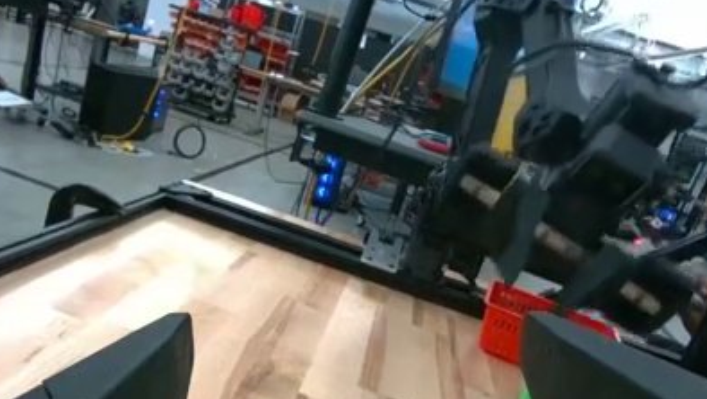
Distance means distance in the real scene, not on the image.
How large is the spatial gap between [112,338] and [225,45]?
443.7 cm

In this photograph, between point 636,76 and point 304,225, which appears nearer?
point 636,76

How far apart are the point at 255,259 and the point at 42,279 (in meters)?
0.265

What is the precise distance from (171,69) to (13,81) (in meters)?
1.209

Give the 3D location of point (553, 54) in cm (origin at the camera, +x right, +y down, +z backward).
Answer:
(19.5, -14.1, -59.6)

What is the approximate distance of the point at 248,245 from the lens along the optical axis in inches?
29.30

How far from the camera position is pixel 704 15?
4.573 meters

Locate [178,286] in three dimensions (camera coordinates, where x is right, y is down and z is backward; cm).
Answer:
(-17.4, 8.6, -56.1)

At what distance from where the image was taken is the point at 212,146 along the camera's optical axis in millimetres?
4536

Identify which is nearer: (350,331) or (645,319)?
(645,319)

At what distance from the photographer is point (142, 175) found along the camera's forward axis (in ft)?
12.564

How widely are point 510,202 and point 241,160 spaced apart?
158.15 inches

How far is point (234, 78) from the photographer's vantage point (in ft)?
15.315

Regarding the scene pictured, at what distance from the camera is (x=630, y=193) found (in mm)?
432

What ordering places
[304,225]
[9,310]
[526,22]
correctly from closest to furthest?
[9,310], [526,22], [304,225]

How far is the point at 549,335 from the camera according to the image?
9.8 centimetres

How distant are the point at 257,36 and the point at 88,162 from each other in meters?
1.671

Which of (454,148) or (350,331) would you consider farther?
(454,148)

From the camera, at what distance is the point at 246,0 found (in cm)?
449.2

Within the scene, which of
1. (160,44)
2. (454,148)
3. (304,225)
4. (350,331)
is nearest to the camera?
(350,331)

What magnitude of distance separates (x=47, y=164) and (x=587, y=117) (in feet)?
11.788

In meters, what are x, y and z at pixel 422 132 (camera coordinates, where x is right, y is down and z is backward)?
(0.133, -0.132, -1.177)

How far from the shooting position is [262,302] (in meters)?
0.594
